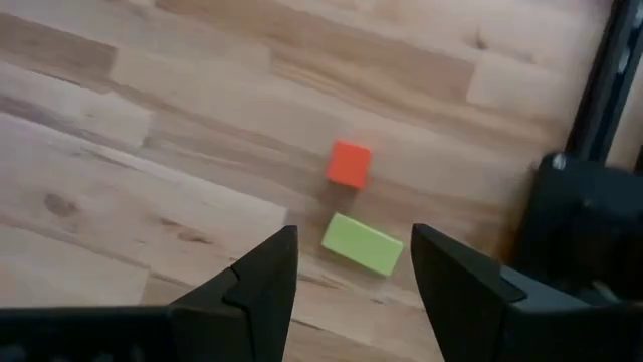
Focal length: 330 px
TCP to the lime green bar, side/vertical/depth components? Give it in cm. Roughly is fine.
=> 2 centimetres to the right, then 8 centimetres down, then 13 centimetres forward
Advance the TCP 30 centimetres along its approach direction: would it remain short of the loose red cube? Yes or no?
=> no
